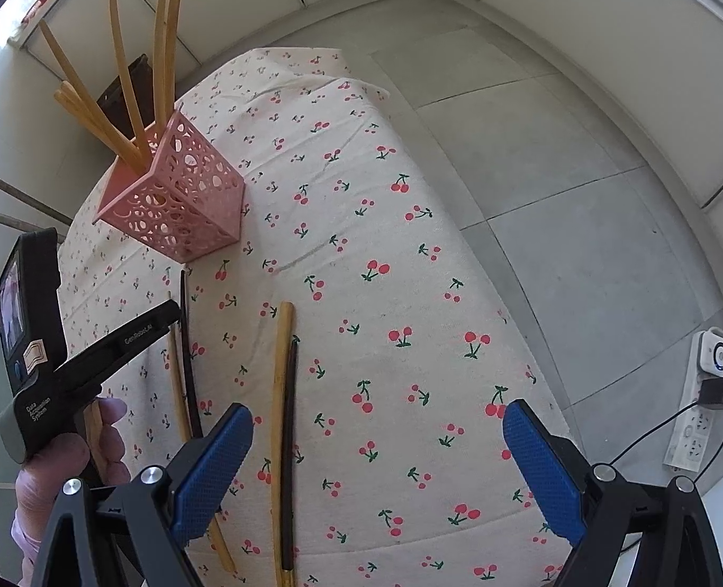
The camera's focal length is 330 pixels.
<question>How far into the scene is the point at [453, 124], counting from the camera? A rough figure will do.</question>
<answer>0.54 m.</answer>
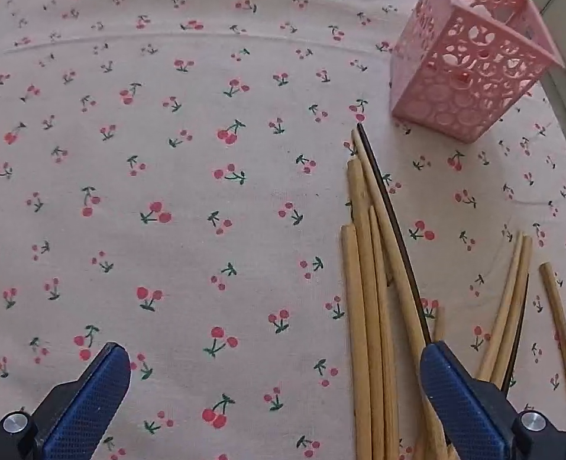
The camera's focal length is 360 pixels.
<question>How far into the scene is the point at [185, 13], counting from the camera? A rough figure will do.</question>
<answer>0.24 m.</answer>
